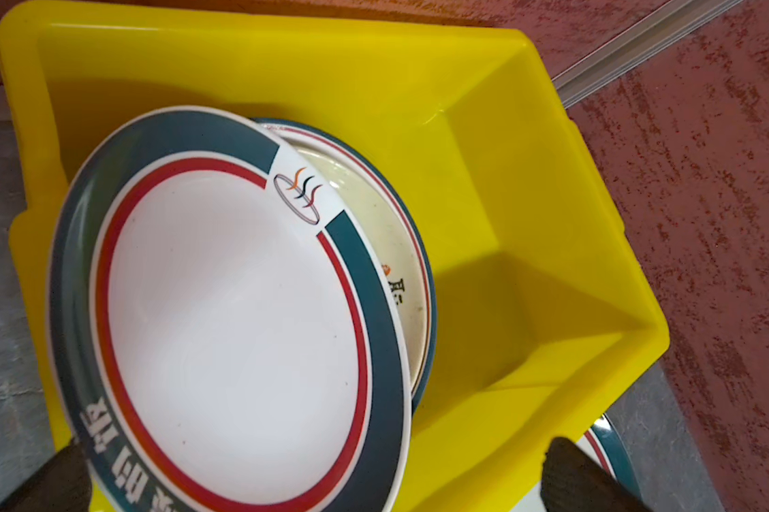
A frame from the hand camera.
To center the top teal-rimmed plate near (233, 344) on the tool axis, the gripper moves 3 cm to the left and 5 cm down.
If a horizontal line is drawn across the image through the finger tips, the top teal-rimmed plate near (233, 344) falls above it.
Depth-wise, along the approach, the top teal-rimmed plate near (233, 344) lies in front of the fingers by 8 cm.
